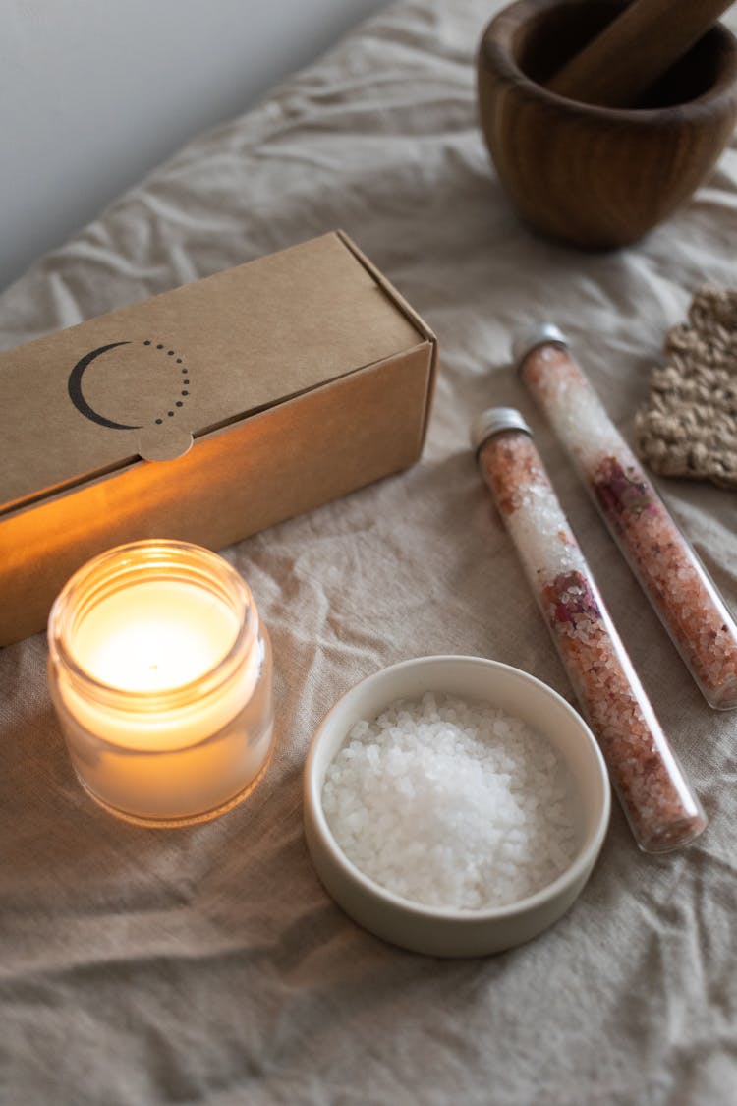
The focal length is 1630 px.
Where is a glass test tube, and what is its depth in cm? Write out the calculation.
Position in the image: (588, 639)
Edge pixels: (488, 410), (677, 845)
Span in the image = √((677 − 488)² + (845 − 410)²) = 474 px
Actual span ≈ 14.3 cm
Depth = focal length × actual span ÷ span in the image = 1630 × 14.3 ÷ 474 = 49.2 cm
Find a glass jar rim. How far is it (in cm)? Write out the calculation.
Position in the image: (151, 568)
Edge pixels: (47, 635), (251, 600)
Span in the image = √((251 − 47)² + (635 − 600)²) = 207 px
Actual span ≈ 5.7 cm
Depth = focal length × actual span ÷ span in the image = 1630 × 5.7 ÷ 207 = 44.9 cm
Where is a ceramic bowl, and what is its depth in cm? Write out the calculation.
Position in the image: (456, 921)
Edge pixels: (417, 950), (498, 663)
Span in the image = √((498 − 417)² + (950 − 663)²) = 298 px
Actual span ≈ 8.1 cm
Depth = focal length × actual span ÷ span in the image = 1630 × 8.1 ÷ 298 = 44.3 cm
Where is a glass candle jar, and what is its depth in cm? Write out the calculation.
Position in the image: (161, 681)
Edge pixels: (137, 542), (186, 823)
Span in the image = √((186 − 137)² + (823 − 542)²) = 285 px
Actual span ≈ 7.9 cm
Depth = focal length × actual span ÷ span in the image = 1630 × 7.9 ÷ 285 = 45.2 cm
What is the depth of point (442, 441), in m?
0.568
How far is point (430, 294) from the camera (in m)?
0.614
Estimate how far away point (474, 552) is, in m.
0.534
